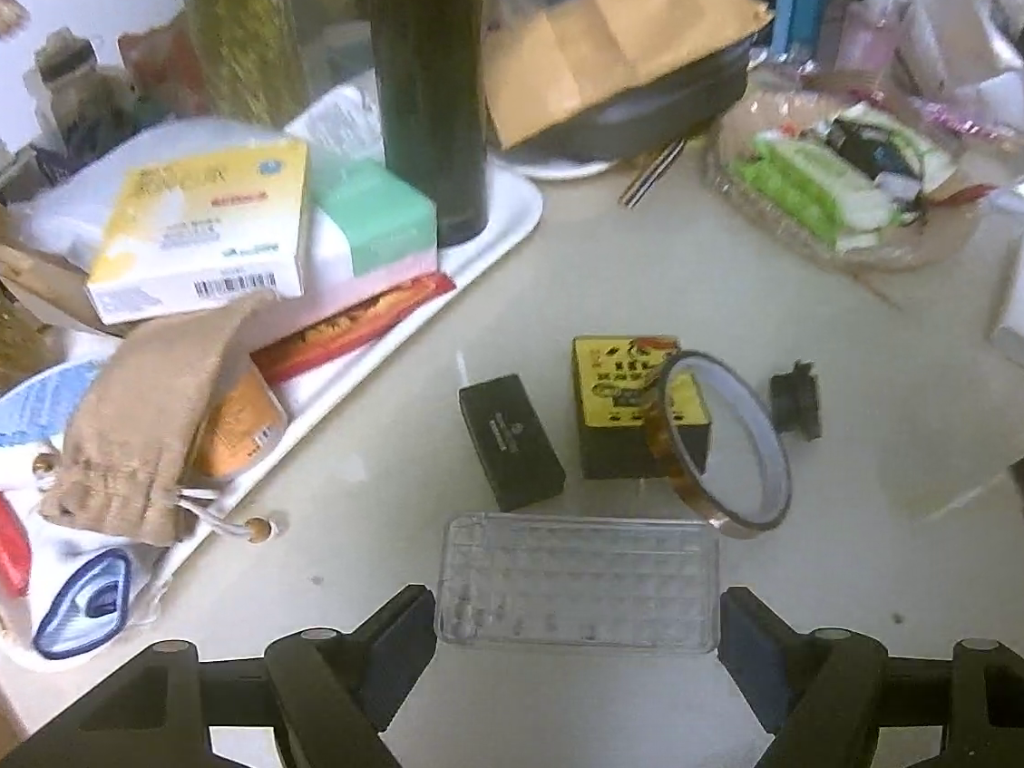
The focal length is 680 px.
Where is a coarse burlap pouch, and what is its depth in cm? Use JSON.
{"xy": [148, 422], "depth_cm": 24.0}
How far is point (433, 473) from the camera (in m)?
0.318
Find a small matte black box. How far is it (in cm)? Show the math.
Position in the image: (512, 436)
Endpoints: (477, 454), (544, 429)
Apparent span = sqrt((544 - 477)^2 + (454 - 429)^2) = 72 px
Actual span: about 3.3 cm
Distance from the camera = focal length * actual span / apparent span = 680 * 3.3 / 72 = 31.2 cm
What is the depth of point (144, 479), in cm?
23.4
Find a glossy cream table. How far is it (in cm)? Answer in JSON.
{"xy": [855, 348], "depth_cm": 37.8}
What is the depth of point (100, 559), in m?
0.212
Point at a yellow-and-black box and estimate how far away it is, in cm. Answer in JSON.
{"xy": [629, 407], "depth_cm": 28.2}
